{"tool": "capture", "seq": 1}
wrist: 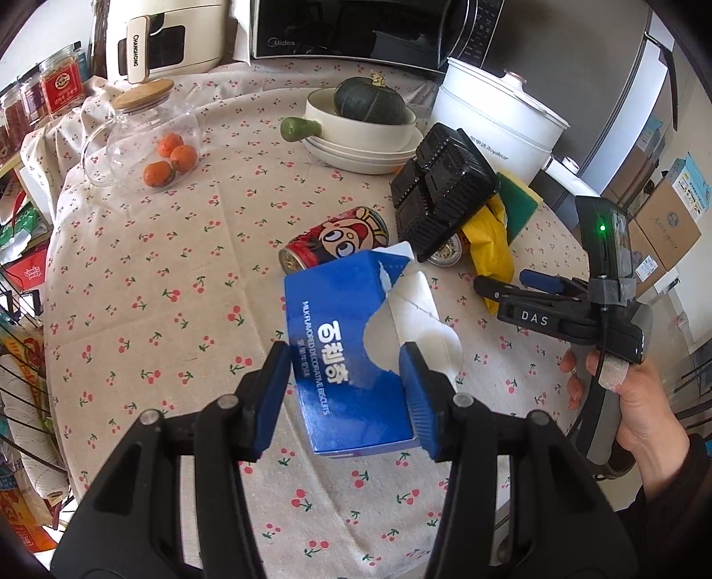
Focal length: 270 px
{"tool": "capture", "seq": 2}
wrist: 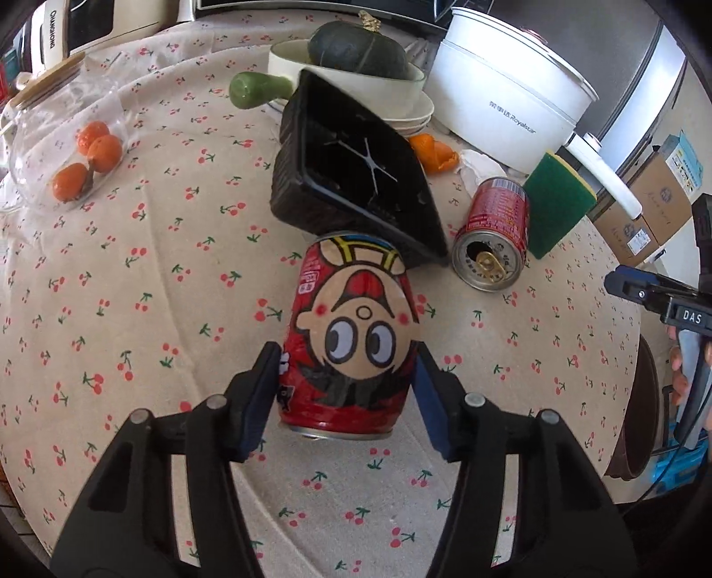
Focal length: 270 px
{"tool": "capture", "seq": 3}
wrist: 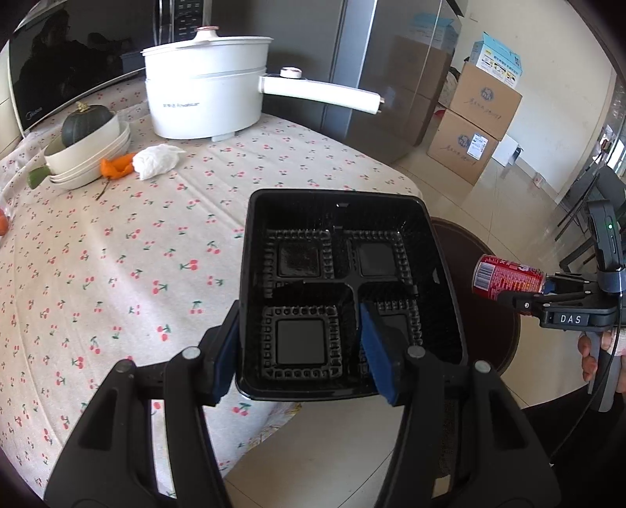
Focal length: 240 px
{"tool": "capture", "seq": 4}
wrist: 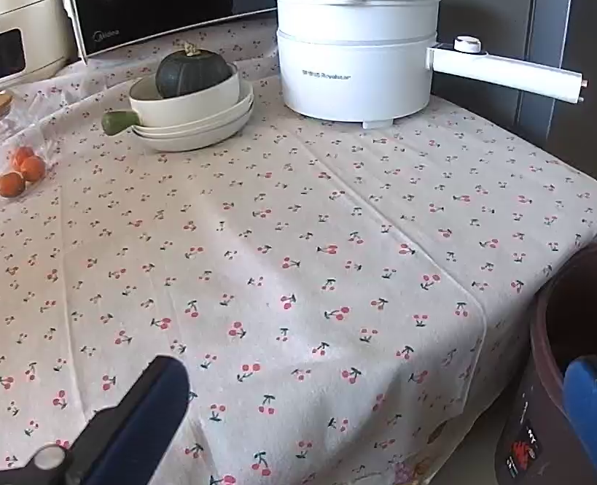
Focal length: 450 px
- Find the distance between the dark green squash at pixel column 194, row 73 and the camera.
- 527mm
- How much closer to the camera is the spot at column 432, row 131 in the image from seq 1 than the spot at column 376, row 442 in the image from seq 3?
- 115mm
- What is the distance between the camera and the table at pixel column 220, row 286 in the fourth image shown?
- 372mm
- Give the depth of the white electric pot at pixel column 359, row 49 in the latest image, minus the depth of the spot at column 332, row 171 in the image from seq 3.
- 174mm
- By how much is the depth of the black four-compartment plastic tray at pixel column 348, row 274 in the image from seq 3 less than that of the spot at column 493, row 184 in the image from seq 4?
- 309mm
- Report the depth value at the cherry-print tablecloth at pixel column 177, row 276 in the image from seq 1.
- 217mm
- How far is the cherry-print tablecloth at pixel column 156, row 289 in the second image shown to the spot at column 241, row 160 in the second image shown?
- 125mm
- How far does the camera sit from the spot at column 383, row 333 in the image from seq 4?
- 302mm
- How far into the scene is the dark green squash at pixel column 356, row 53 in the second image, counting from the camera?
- 169mm
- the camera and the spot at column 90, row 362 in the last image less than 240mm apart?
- no
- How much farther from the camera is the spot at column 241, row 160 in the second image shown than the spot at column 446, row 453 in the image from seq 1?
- 137mm
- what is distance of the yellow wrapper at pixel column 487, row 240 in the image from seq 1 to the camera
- 215mm
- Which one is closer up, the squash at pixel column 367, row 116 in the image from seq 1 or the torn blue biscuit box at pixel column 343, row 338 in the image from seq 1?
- the torn blue biscuit box
